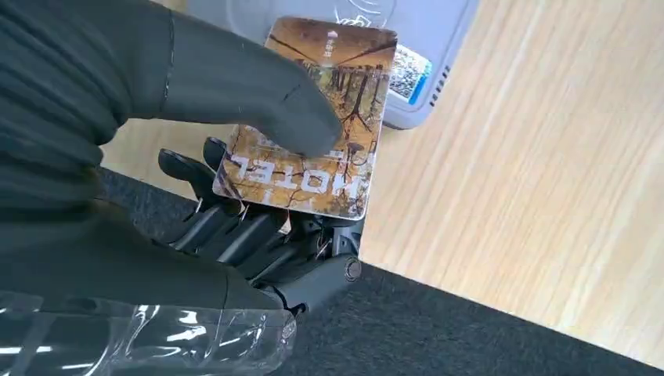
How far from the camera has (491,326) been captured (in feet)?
3.67

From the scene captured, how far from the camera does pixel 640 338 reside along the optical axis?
0.814 feet
